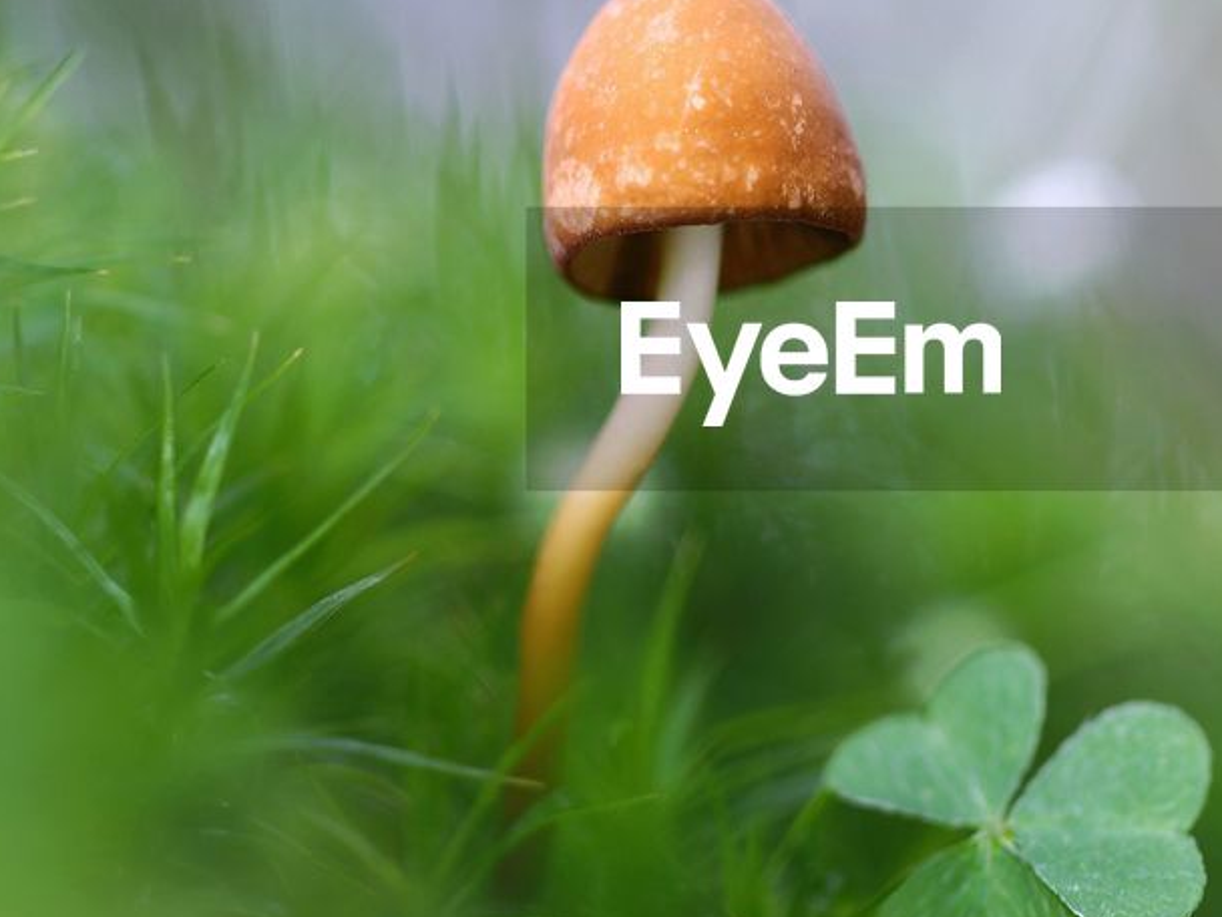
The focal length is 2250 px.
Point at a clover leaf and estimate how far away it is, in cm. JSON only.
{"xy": [1026, 841], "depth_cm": 13.0}
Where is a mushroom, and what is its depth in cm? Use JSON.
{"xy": [674, 228], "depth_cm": 14.3}
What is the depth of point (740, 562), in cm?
16.9
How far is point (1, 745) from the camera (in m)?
0.076
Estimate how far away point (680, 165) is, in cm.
13.2
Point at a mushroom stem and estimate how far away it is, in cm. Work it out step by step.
Position in the image: (603, 501)
Edge pixels: (521, 779), (706, 222)
Apparent size = √((706 - 521)² + (779 - 222)²) = 587 px
Actual size ≈ 3.6 cm
Depth = focal length · actual size / apparent size = 2250 · 3.6 / 587 = 13.8 cm
